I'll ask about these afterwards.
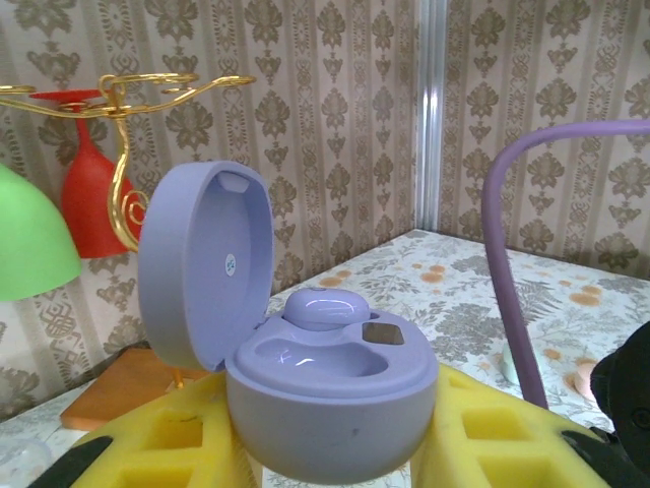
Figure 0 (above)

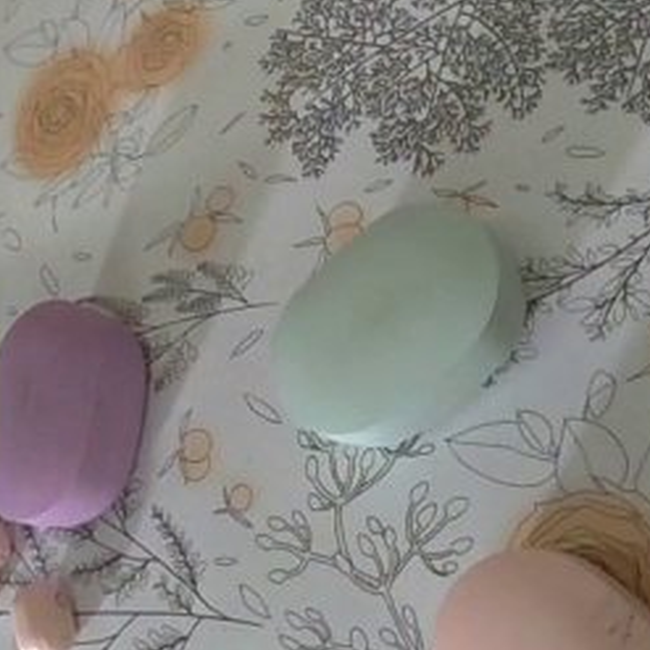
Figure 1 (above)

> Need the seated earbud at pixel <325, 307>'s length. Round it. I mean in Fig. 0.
The longest measurement of the seated earbud at pixel <325, 307> is around 0.02 m.
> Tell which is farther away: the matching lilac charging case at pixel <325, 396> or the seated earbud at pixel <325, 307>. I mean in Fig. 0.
As for the matching lilac charging case at pixel <325, 396> and the seated earbud at pixel <325, 307>, the farther away is the seated earbud.
